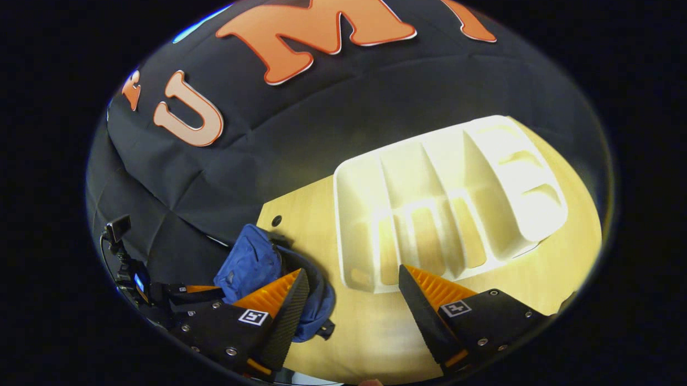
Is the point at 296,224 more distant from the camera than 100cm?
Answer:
No.
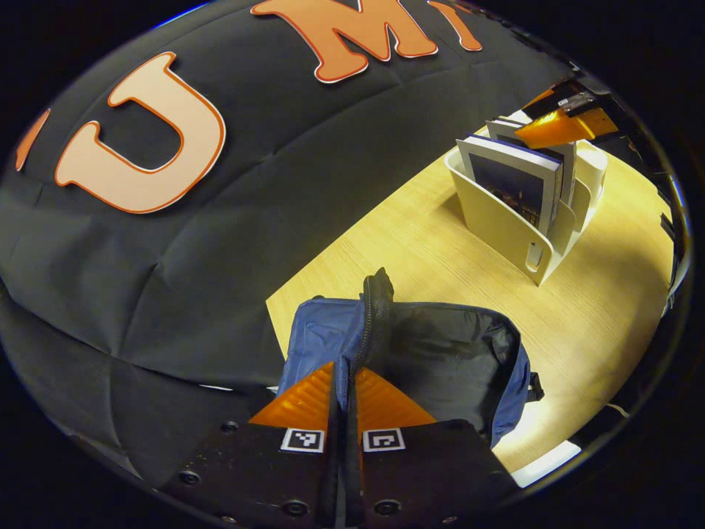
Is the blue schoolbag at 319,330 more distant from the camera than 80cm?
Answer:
No.
